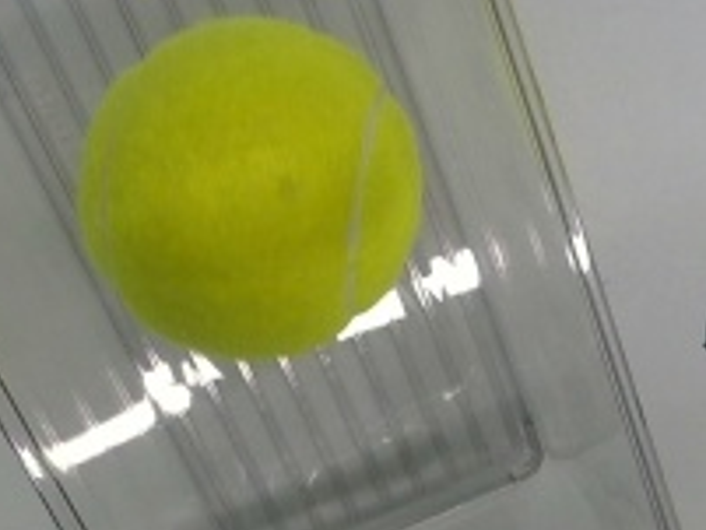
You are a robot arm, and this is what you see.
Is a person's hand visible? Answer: No, there is no hand in view.
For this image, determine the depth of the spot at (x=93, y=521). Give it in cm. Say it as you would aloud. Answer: Twenty centimetres
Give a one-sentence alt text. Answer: A yellow-green tennis ball above a clear, ridged plastic surface with bright reflections.
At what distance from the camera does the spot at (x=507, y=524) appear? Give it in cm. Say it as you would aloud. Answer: Twenty-three centimetres
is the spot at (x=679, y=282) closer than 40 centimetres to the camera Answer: Yes
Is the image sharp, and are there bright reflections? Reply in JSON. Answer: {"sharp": false, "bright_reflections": true}
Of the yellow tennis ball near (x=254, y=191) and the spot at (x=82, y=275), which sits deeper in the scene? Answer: The spot at (x=82, y=275)
